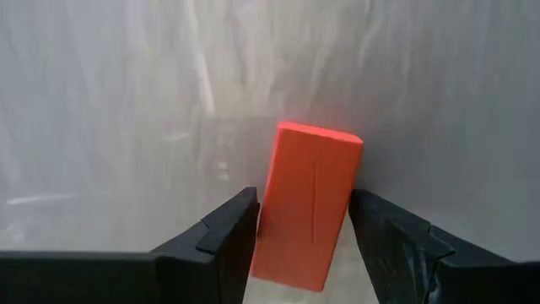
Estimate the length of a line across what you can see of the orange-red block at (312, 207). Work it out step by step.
Physical size ≈ 2.7 cm
Edges: (264, 198), (343, 214)
Size in the image = √((343 - 264)² + (214 - 198)²) = 81 px
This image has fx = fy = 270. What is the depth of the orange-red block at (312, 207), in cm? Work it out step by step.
Depth = focal length · physical size / size in the image = 270 · 2.7 / 81 = 9.0 cm
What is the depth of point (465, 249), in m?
0.060
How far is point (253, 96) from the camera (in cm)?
10.4
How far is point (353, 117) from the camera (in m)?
0.102
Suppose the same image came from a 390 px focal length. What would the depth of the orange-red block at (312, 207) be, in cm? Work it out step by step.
Depth = focal length · physical size / size in the image = 390 · 2.7 / 81 = 13.0 cm
